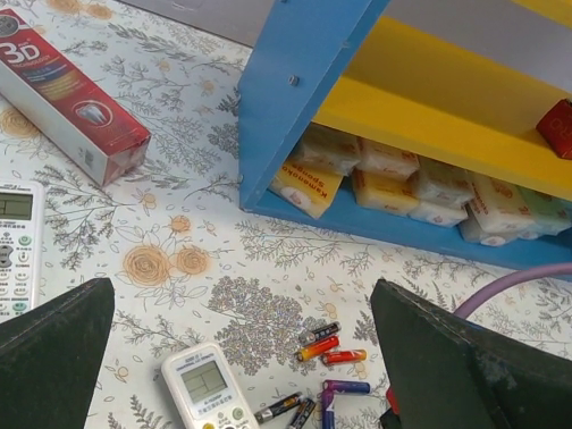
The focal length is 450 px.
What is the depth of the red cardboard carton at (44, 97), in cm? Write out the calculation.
True size ≈ 6.5 cm
Endpoints: (27, 116), (74, 66)
Size in the image = √((74 − 27)² + (116 − 66)²) = 69 px
Depth = focal length × true size ÷ size in the image = 450 × 6.5 ÷ 69 = 42.4 cm
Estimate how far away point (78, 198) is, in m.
0.391
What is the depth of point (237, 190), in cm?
46.7
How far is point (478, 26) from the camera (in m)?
0.618
